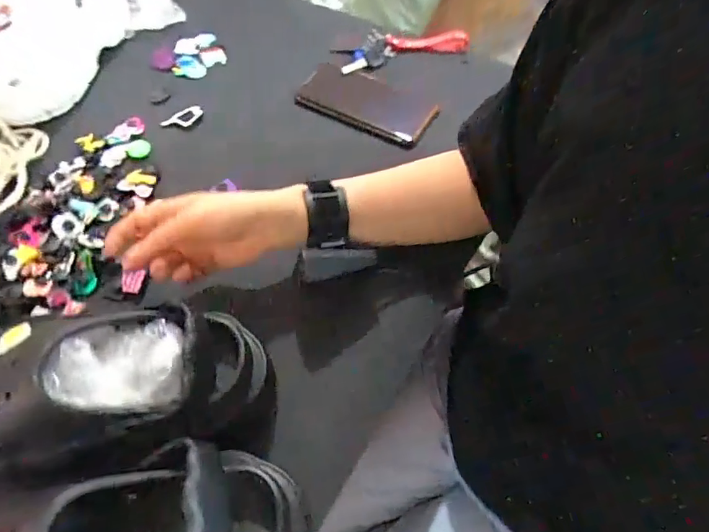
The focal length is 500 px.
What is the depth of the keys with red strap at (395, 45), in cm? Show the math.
Opposite edges: (334, 53), (459, 30)
Physical span ~ 16.0 cm
Span in the image = sqrt((459 - 334)**2 + (53 - 30)**2) = 127 px
Distance = focal length * physical span / span in the image = 500 * 16.0 / 127 = 63.0 cm
